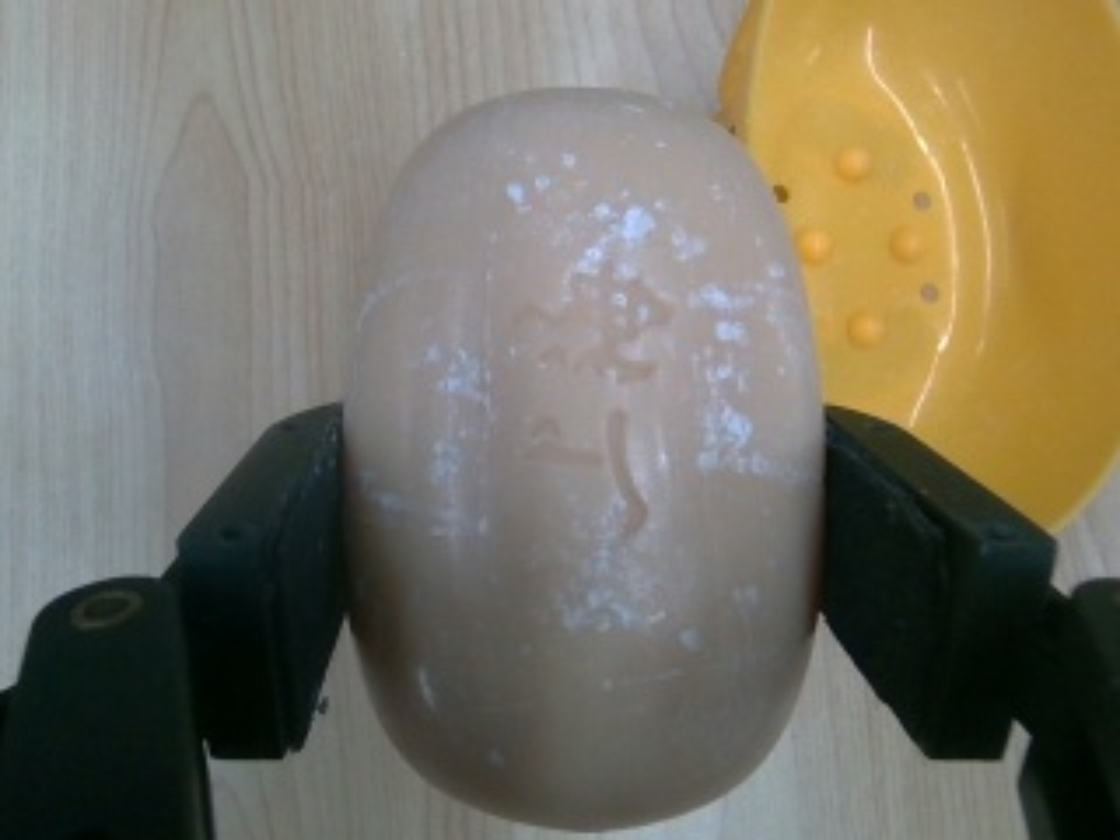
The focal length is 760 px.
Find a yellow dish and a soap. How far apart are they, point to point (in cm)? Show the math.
Yellow dish: pixel (943, 120), depth ≈ 15.7 cm
Soap: pixel (582, 407), depth ≈ 7.4 cm
Gap across the image ≈ 10.3 cm
Depth gap = 15.7 − 7.4 = 8.3 cm
Distance = √(gap across the image² + depth gap²) = √(10.3² + 8.3²) = 13.2 cm
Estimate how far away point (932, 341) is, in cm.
15.8
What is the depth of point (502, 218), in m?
0.078
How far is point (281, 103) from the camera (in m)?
0.182
